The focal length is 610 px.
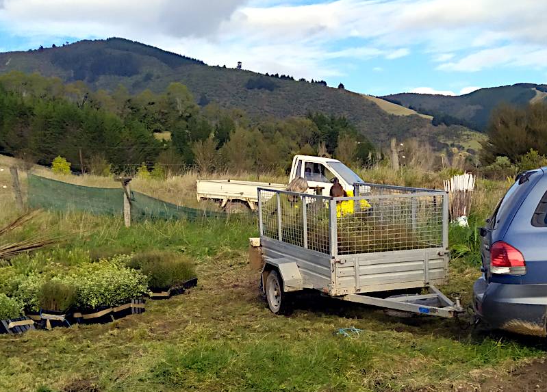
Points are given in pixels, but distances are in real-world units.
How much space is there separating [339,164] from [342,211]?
26.5ft

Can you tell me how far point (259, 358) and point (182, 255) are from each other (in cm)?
606

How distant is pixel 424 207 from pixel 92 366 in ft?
13.4

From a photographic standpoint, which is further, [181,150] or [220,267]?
[181,150]

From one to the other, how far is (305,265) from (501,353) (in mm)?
2464

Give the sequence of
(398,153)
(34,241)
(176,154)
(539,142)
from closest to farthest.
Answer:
(34,241) < (398,153) < (539,142) < (176,154)

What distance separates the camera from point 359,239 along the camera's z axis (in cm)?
691

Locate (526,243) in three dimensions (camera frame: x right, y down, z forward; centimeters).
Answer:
(213, 40, 515)

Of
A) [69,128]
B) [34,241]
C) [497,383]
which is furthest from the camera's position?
[69,128]

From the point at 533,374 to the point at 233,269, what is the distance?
6.51 meters

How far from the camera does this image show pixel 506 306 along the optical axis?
522 cm

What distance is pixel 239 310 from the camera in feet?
26.2

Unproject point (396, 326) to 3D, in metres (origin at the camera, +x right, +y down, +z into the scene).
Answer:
(1.38, 1.47, 6.87)

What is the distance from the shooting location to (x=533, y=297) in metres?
5.15

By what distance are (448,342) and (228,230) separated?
810cm

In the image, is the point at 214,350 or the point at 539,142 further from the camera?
the point at 539,142

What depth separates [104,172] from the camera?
38.3 meters

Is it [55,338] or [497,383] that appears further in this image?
[55,338]

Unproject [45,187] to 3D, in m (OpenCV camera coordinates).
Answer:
(-5.46, -0.20, 14.43)

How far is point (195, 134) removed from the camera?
232 feet

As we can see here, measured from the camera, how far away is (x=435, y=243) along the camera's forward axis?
23.6 ft

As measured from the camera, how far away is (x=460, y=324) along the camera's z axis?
268 inches

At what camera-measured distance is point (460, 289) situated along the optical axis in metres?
8.68
